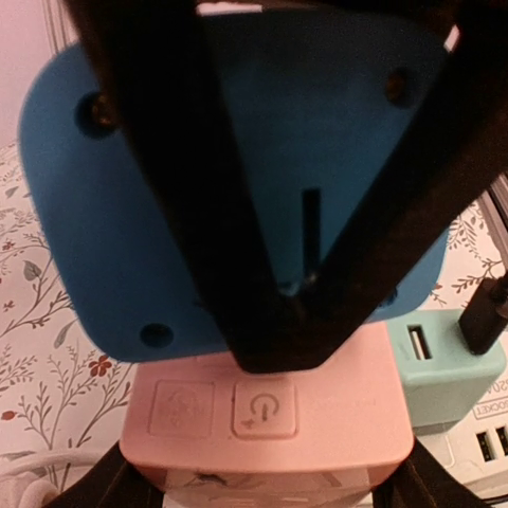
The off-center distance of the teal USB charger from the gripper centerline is 47 mm to the right.
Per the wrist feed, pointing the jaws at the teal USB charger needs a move up.
